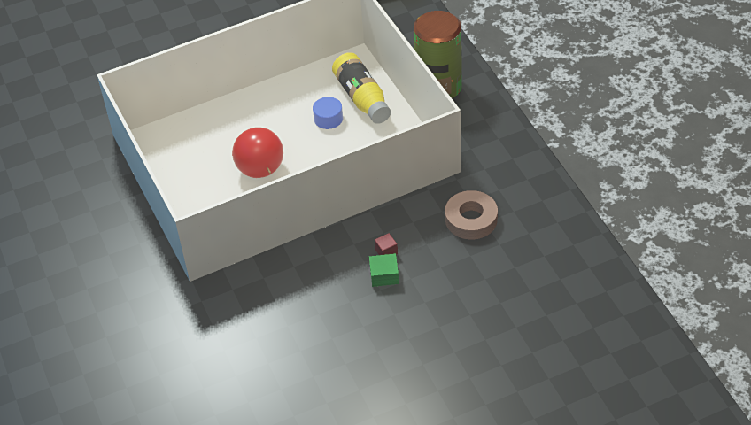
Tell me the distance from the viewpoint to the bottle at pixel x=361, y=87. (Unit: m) Roughly 2.05 meters
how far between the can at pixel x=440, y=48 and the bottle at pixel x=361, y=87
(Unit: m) Roughly 0.13 meters
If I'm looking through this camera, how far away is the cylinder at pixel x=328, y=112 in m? Roughly 2.05 meters
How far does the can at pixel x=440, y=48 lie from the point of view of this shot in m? Roughly 2.00 meters
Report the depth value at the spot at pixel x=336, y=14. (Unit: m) Roughly 2.11 meters
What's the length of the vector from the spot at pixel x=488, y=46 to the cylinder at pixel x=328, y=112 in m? Roughly 1.34 meters
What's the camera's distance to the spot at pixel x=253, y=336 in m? Roughly 1.83 meters
